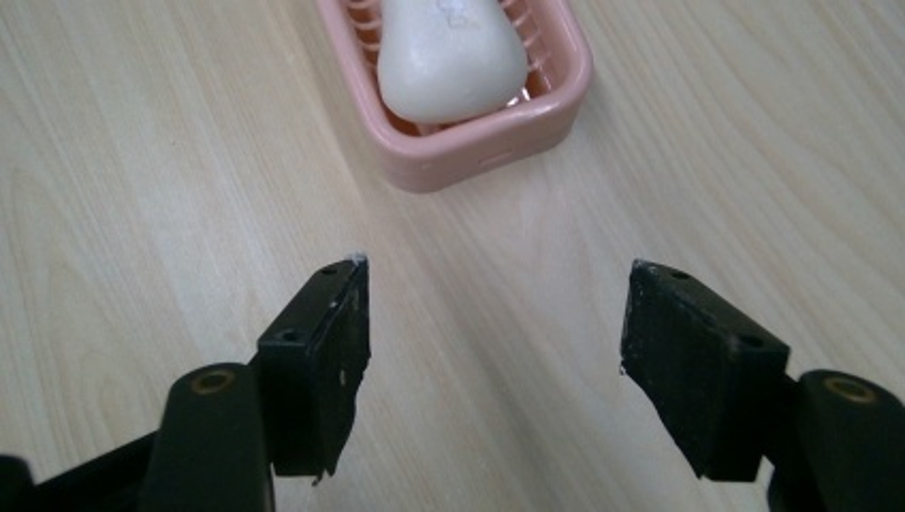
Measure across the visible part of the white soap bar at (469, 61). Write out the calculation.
True span ≈ 4.9 cm
Edges: (378, 61), (526, 61)
Span in the image = 526 − 378 = 148 px
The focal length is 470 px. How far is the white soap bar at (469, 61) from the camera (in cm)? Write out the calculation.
Distance = focal length × true span / span in the image = 470 × 4.9 / 148 = 15.6 cm
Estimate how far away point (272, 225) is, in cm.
18.4
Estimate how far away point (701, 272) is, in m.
0.183
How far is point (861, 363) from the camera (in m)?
0.177
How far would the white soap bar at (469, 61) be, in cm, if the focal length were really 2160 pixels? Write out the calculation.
Distance = focal length × true span / span in the image = 2160 × 4.9 / 148 = 71.5 cm
